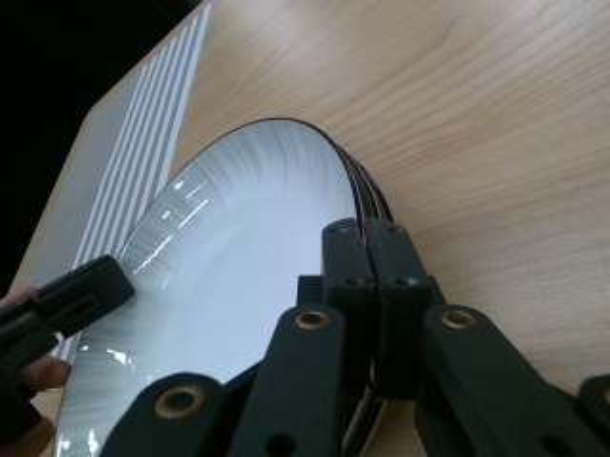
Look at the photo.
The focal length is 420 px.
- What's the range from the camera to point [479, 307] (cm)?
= 13.8
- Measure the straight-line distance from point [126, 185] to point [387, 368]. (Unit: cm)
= 40.6
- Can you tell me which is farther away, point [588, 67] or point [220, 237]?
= point [220, 237]
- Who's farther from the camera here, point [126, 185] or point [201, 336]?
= point [126, 185]
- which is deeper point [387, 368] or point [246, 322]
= point [246, 322]
